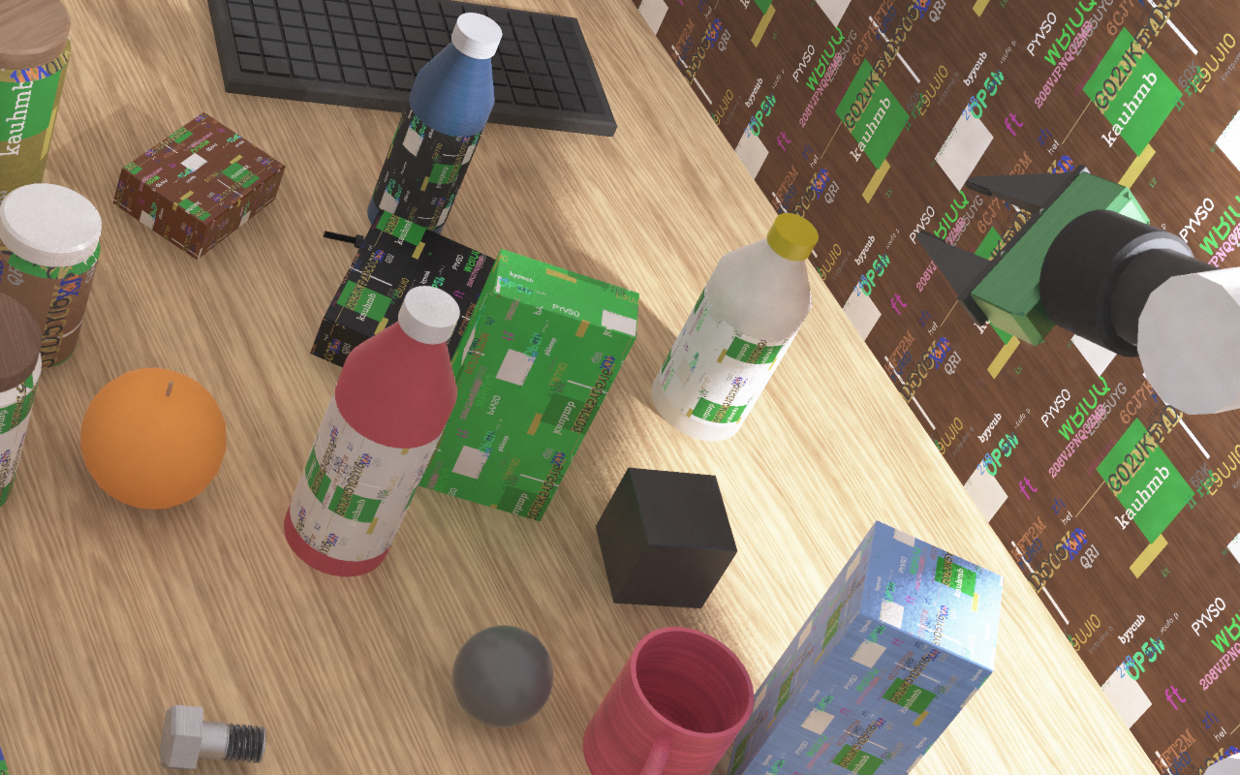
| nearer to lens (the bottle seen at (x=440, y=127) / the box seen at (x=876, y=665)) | The box. |
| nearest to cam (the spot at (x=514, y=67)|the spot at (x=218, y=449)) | The spot at (x=218, y=449). |
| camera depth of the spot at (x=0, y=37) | 1.18 meters. |
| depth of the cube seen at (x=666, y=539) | 1.20 meters. |
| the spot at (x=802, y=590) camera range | 1.30 meters. |
